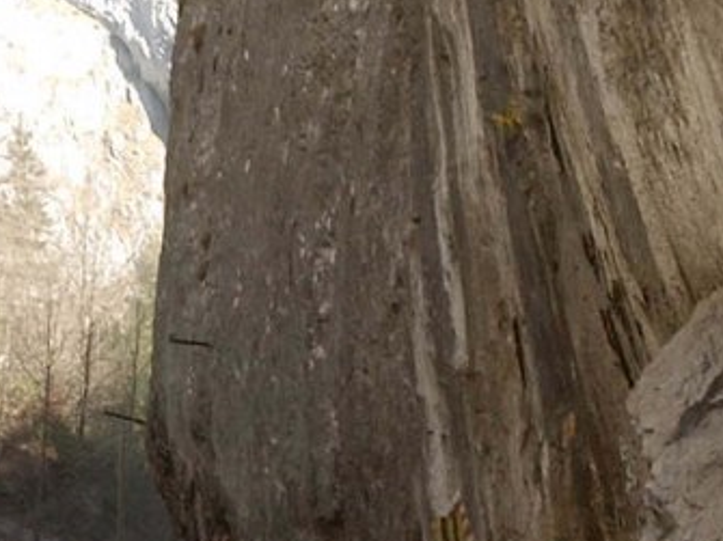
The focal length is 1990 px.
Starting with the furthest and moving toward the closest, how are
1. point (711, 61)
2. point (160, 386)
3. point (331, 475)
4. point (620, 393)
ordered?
1. point (160, 386)
2. point (331, 475)
3. point (620, 393)
4. point (711, 61)

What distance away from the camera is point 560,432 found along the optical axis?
16586mm

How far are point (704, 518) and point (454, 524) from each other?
206 inches

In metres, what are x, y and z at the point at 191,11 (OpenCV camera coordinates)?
(-2.66, -4.04, 31.07)

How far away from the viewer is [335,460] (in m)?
22.2

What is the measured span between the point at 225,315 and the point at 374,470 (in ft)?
21.9

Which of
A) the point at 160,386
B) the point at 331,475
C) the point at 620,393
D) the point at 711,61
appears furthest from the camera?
the point at 160,386

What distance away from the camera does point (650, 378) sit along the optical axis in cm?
1467

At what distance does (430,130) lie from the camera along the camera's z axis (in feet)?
63.0

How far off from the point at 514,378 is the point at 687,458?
352 centimetres

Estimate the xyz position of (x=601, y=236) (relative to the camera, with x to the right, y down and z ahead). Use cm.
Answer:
(185, -26, 1575)

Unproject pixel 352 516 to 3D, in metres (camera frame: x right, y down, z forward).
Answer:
(-0.09, 2.68, 21.70)

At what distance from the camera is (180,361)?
29.7 meters

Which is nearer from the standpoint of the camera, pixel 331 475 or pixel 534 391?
pixel 534 391

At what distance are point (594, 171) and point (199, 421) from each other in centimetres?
1384

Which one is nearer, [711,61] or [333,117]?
[711,61]

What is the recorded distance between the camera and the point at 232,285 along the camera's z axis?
88.2ft

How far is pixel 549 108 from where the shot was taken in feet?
53.7

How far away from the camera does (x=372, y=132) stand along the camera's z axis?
21.2 meters

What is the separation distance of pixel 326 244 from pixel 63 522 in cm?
5798

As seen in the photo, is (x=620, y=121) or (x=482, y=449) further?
(x=482, y=449)

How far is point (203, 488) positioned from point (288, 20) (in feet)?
23.7

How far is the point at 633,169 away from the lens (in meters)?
14.6
